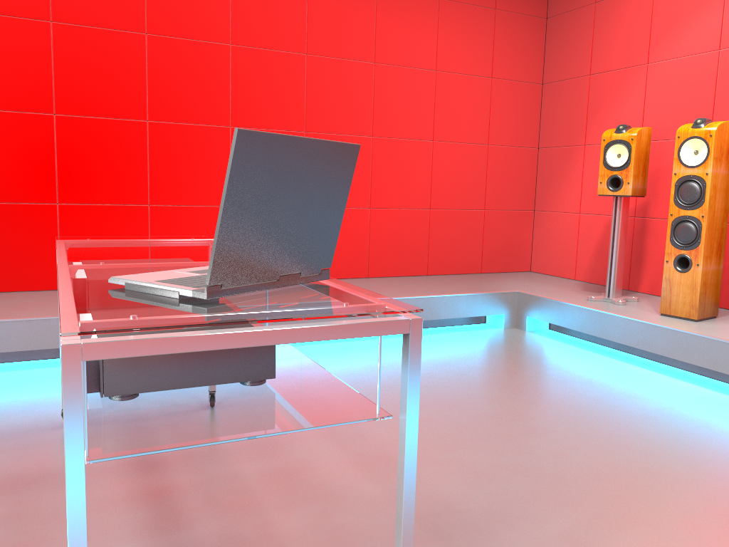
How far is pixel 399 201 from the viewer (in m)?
4.59

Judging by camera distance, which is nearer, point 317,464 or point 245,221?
point 245,221

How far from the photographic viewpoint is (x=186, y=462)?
6.65 feet

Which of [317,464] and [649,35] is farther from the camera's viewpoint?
[649,35]

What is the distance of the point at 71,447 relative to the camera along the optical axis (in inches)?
33.2

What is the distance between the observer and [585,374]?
10.4 ft

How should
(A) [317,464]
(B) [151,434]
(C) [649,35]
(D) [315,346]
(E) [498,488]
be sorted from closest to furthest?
(B) [151,434], (E) [498,488], (A) [317,464], (D) [315,346], (C) [649,35]

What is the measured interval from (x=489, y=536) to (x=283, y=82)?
10.6 feet

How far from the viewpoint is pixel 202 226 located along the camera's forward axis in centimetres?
399

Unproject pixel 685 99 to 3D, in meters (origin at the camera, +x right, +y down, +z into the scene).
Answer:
(1.98, -1.07, 3.89)

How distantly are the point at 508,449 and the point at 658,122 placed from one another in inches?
111

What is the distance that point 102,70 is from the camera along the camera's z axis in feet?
11.9

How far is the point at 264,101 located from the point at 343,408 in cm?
324

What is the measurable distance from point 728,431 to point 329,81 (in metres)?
3.09

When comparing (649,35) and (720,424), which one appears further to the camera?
(649,35)

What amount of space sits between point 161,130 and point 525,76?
9.21 ft

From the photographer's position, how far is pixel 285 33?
13.3 ft

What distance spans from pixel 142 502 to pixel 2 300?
2.08m

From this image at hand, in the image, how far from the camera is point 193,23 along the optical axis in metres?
3.81

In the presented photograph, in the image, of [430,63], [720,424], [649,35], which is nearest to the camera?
[720,424]

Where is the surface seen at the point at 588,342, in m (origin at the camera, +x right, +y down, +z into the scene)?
(1.37, 0.42, 3.85)

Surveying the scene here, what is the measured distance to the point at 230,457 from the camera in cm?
207

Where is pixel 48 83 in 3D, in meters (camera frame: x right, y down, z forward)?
(-1.76, -1.06, 3.51)
